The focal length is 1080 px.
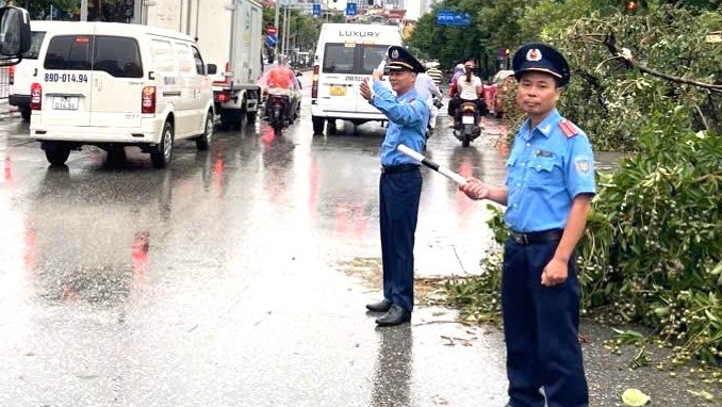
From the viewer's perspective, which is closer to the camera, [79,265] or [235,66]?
[79,265]

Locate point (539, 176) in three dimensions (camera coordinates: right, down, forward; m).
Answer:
(0.83, -0.13, 5.00)

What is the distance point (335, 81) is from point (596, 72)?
11.5m

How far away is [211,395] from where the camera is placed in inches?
221

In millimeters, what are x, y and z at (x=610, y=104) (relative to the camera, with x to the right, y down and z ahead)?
(2837, -1119, 12221)

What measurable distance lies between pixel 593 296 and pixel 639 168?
0.95 metres

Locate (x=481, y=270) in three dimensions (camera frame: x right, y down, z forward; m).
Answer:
(1.04, 0.57, 9.26)

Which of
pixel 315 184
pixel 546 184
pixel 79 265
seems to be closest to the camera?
pixel 546 184

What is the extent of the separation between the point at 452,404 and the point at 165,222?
6.20m

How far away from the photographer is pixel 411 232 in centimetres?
727

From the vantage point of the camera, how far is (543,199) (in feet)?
16.3

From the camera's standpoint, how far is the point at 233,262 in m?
9.20

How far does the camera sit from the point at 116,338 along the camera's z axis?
6.65 m

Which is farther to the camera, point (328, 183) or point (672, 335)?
point (328, 183)

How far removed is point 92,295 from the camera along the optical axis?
780cm

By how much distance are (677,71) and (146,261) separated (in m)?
6.27

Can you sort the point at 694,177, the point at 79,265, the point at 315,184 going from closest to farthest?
the point at 694,177
the point at 79,265
the point at 315,184

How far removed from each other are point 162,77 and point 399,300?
9.41 m

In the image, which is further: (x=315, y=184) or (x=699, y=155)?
(x=315, y=184)

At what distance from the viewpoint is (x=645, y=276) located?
283 inches

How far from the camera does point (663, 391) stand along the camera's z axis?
5.93 meters

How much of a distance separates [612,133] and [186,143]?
945 centimetres

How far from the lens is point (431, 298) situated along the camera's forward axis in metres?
8.14
